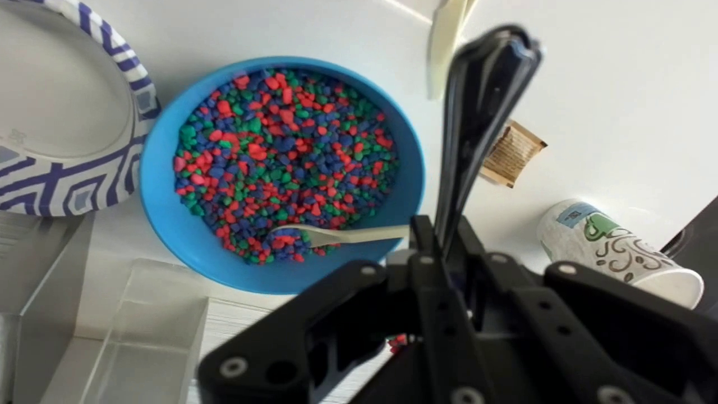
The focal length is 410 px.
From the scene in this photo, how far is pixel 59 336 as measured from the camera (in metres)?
0.336

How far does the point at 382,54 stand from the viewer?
28.4 centimetres

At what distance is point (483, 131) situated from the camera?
12.8 centimetres

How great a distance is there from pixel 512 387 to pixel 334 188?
0.220 m

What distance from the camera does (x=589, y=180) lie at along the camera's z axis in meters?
0.384

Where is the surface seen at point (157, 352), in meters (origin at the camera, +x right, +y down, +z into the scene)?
(-0.201, 0.146, 0.404)

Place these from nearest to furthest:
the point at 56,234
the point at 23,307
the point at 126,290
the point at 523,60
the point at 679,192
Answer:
the point at 523,60 → the point at 23,307 → the point at 56,234 → the point at 126,290 → the point at 679,192

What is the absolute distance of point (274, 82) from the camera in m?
0.239

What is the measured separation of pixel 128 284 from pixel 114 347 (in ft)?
0.250

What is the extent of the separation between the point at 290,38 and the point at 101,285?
0.890 feet

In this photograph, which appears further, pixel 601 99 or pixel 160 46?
pixel 601 99

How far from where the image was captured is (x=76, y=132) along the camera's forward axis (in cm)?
27.9

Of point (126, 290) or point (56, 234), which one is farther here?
point (126, 290)

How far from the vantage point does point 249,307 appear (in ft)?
1.306

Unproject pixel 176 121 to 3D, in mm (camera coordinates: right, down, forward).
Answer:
(-107, -47, 237)

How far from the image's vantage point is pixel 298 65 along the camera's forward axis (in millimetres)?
222

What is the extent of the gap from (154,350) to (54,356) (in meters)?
0.083

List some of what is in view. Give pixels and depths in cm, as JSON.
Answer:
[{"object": "pale spoon", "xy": [359, 235], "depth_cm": 29.1}, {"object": "blue bowl", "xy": [156, 185], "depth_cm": 25.0}, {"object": "shiny spoon", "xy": [474, 113], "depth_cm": 12.6}]
